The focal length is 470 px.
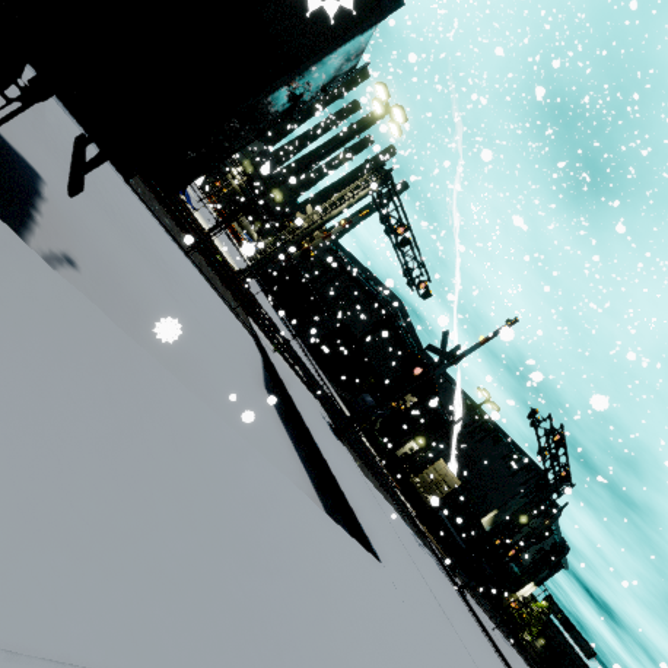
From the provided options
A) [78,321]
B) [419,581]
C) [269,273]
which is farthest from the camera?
[269,273]

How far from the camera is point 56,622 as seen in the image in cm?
150

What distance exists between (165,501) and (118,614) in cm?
86

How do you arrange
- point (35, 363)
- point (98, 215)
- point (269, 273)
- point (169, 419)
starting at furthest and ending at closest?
point (269, 273)
point (98, 215)
point (169, 419)
point (35, 363)

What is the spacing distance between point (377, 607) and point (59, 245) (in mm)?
5430

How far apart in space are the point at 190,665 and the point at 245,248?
13.8 feet

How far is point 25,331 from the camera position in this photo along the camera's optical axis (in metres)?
2.37

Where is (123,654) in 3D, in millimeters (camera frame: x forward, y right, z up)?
(1679, -743, -1122)

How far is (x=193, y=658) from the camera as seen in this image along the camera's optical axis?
2.00 metres

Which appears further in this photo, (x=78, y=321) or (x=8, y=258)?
(x=78, y=321)

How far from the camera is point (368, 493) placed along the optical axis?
43.1 ft

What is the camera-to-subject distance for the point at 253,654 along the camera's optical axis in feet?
8.13

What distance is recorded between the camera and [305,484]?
880cm

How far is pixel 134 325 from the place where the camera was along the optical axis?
556cm

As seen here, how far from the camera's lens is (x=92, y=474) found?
7.01 feet

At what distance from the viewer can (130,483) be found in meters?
2.40

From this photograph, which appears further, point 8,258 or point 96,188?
point 96,188

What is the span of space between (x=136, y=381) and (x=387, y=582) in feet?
18.6

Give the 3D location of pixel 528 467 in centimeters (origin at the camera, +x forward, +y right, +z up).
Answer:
(6249, 2551, -1743)

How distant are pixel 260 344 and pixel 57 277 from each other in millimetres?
9606

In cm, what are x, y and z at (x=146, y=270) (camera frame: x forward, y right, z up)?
(795, -323, 110)

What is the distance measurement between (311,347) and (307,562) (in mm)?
44936

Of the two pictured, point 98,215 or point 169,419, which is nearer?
point 169,419
